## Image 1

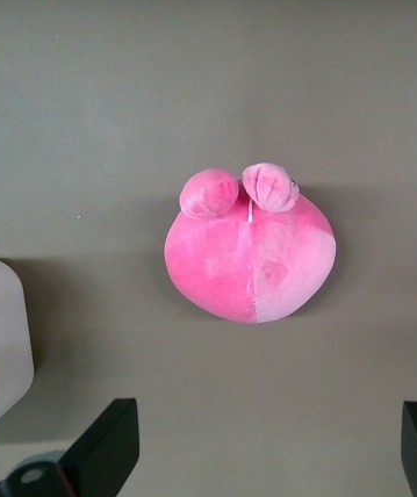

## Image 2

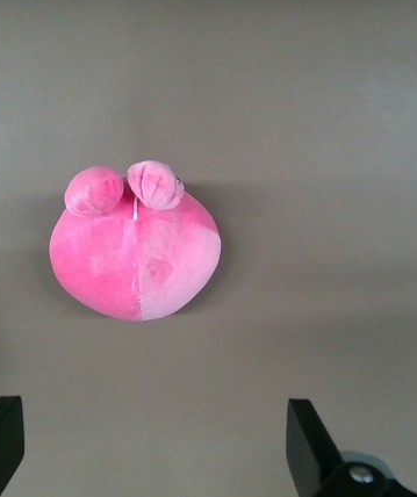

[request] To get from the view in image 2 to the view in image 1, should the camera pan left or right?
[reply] left
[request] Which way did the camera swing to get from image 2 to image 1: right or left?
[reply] left
